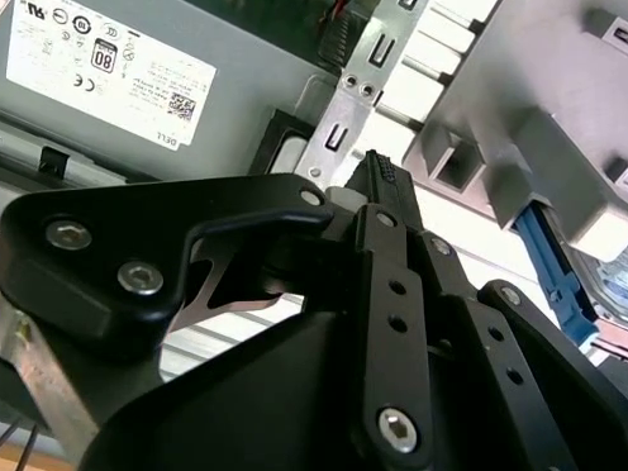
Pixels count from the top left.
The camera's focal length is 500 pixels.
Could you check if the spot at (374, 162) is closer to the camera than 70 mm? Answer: no
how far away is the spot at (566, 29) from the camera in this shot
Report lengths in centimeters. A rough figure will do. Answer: around 31 cm
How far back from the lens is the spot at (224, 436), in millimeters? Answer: around 62 mm
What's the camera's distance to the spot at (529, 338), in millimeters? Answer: around 105 mm
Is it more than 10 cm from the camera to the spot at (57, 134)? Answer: yes
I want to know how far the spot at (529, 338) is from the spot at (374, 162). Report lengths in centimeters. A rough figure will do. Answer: around 7 cm
